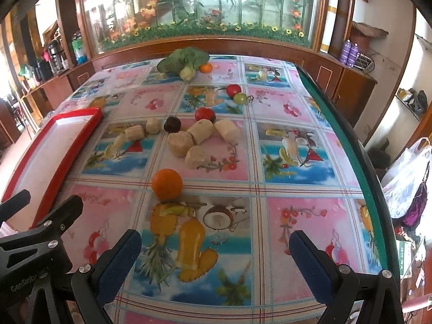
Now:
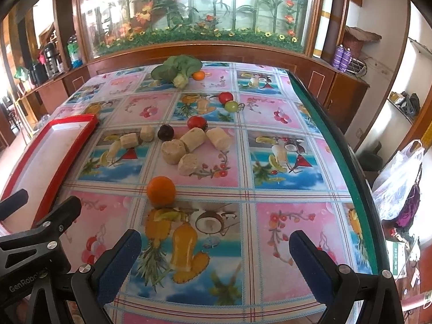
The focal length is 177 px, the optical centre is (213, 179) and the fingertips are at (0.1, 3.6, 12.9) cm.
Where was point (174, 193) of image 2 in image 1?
[181, 186]
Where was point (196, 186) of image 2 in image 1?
[204, 179]
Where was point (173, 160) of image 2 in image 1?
[180, 153]
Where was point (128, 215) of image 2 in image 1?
[133, 210]
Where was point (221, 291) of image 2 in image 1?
[229, 290]
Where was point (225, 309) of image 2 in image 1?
[233, 309]
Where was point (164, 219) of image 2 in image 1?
[170, 214]
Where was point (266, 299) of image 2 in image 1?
[276, 299]
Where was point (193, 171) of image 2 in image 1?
[201, 164]
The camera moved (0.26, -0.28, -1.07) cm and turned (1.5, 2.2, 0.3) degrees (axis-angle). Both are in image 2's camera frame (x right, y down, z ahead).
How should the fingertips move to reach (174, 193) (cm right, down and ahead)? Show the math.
In image 1: (181, 186)
Lens distortion: small
Corrected for the turn = (181, 186) rotated by (-1.5, -2.2, -0.3) degrees = (174, 191)
Disparity in y = 191 - 193 = -2 px, too small to triangulate
Depth by eye ~ 20.8 cm
Right of the camera = (x - centre x) * depth / focal length = (174 - 213) * 20.8 / 177 = -4.6 cm
Down from the camera = (y - centre y) * depth / focal length = (193 - 179) * 20.8 / 177 = 1.6 cm
Offset = (right, down, depth) - fingertips = (-4.6, 1.6, 20.8) - (0.1, 3.6, 12.9) = (-4.7, -2.0, 7.9) cm
Between the fingers? no
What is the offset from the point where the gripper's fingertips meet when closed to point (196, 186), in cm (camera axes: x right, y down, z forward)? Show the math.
In image 1: (204, 179)
Lens distortion: small
Corrected for the turn = (204, 179) rotated by (-1.5, -2.2, -0.3) degrees = (197, 184)
Disparity in y = 184 - 186 = -2 px, too small to triangulate
Depth by eye ~ 23.6 cm
Right of the camera = (x - centre x) * depth / focal length = (196 - 213) * 23.6 / 177 = -2.3 cm
Down from the camera = (y - centre y) * depth / focal length = (186 - 179) * 23.6 / 177 = 0.9 cm
Offset = (right, down, depth) - fingertips = (-2.3, 0.9, 23.6) - (0.1, 3.6, 12.9) = (-2.4, -2.7, 10.7) cm
Between the fingers? no
